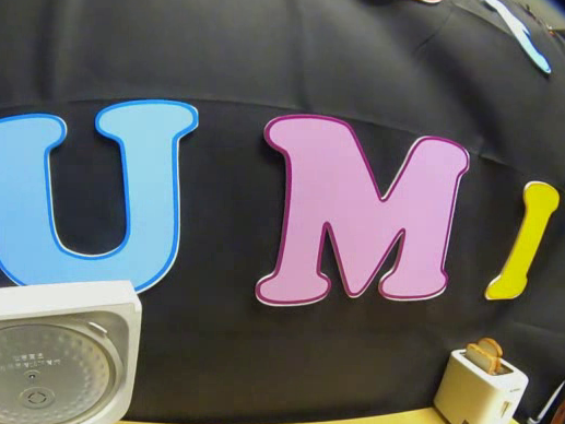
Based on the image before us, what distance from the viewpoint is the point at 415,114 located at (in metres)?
0.530

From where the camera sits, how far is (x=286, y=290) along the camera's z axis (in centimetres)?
50.7

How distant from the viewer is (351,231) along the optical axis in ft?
1.686

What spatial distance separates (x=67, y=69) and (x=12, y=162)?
169mm

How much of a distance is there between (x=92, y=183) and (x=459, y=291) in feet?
2.148

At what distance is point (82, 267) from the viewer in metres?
0.415

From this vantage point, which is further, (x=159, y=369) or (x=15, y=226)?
(x=159, y=369)

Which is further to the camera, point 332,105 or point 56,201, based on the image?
point 332,105

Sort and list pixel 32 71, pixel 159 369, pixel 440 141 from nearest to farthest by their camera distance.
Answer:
pixel 32 71 < pixel 159 369 < pixel 440 141

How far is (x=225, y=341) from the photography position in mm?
501

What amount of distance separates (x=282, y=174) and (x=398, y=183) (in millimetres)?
185

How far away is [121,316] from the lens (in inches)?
11.74

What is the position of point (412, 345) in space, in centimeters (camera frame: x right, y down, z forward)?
(27.0, 26.3, 60.3)

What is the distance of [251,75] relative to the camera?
453 millimetres

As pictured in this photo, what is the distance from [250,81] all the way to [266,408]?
0.609 m

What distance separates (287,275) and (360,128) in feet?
0.880

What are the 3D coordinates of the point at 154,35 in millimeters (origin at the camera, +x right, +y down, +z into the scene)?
(-144, -290, 413)

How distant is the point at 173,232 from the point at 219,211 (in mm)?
69

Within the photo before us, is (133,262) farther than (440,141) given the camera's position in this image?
No

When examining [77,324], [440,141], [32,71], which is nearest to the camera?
[77,324]

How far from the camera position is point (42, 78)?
1.228ft

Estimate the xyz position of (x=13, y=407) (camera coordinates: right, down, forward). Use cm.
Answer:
(-28.7, 24.0, 24.1)

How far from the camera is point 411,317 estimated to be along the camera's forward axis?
58.3 centimetres
